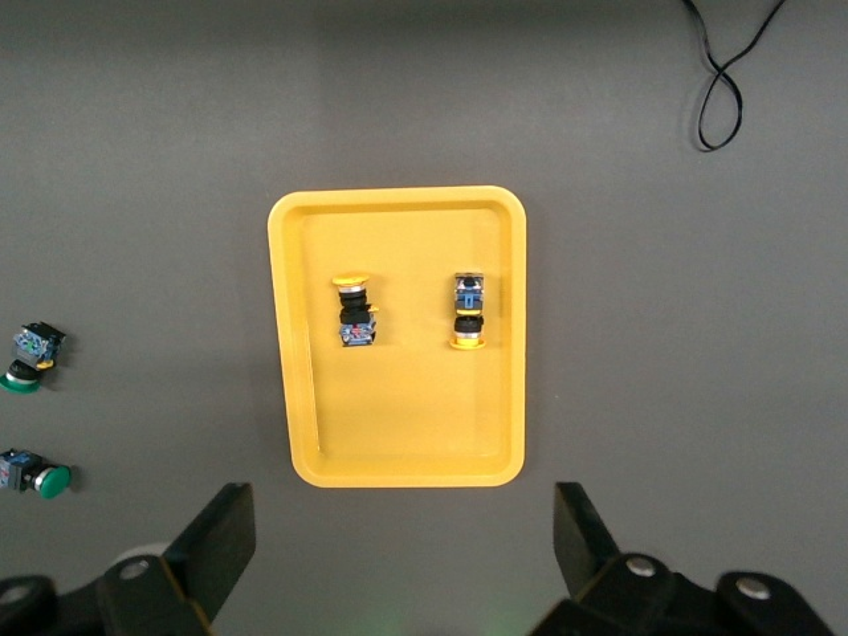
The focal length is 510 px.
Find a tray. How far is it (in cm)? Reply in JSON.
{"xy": [402, 411], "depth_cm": 59.9}
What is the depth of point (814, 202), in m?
0.525
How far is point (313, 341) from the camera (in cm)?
58.3
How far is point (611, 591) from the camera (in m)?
0.096
